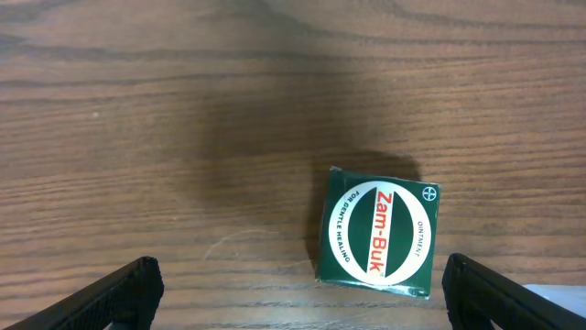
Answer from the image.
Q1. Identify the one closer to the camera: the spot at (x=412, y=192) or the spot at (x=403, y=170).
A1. The spot at (x=412, y=192)

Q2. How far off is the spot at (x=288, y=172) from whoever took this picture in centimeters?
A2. 19.7 centimeters

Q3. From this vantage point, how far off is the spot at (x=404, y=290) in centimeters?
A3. 15.8 centimeters

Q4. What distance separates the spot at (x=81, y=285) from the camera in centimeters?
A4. 19.2 centimeters

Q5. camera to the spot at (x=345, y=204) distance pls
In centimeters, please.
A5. 16.5 centimeters

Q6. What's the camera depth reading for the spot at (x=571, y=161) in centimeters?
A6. 19.1 centimeters

